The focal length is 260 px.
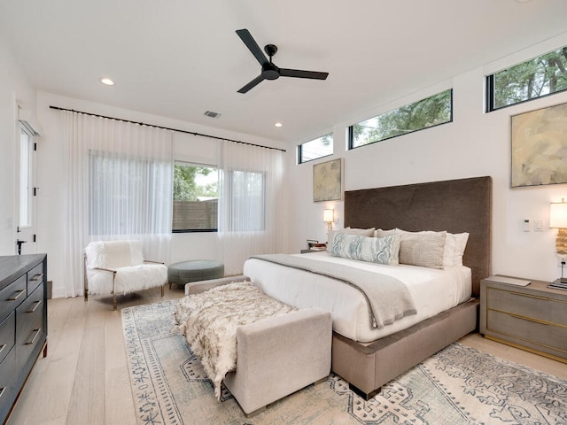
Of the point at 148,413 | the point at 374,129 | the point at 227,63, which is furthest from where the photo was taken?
the point at 374,129

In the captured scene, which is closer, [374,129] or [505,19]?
[505,19]

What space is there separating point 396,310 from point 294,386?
2.98 ft

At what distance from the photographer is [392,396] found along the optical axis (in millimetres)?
1783

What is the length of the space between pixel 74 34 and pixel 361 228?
4.17 m

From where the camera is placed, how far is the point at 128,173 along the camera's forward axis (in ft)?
13.9

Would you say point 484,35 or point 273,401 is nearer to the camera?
point 273,401

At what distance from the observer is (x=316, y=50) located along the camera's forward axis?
274cm

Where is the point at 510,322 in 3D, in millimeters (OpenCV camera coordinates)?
(2126, 1032, 2457)

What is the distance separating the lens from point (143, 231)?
437 centimetres

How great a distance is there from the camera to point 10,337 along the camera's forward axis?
1.44 m

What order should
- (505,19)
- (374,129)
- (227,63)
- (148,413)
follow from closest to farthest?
(148,413) < (505,19) < (227,63) < (374,129)

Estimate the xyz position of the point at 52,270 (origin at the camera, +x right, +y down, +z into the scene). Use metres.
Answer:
(-3.32, 0.83, 3.78)

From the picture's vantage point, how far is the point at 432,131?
11.5ft

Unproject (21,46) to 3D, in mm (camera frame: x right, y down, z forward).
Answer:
(-2673, -1696, 2682)

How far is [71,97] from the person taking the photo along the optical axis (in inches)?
152

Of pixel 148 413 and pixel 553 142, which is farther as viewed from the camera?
pixel 553 142

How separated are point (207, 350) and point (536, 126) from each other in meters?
3.65

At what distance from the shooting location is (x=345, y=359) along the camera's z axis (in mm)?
1850

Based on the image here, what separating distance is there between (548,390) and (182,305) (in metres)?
2.86

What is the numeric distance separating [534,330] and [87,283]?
5.14 metres

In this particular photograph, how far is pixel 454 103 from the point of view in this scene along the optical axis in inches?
128

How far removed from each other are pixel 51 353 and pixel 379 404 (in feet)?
8.92
